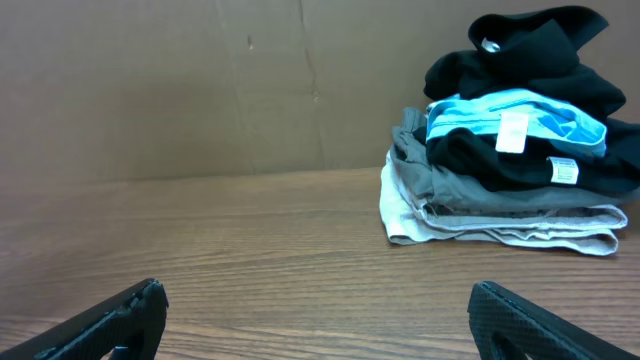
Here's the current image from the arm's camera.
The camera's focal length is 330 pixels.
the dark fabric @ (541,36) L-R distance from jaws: 263 mm right
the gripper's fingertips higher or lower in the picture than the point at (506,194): lower
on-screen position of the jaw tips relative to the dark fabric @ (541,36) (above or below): below
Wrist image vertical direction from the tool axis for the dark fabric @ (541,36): up
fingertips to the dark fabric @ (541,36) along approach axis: 346 mm
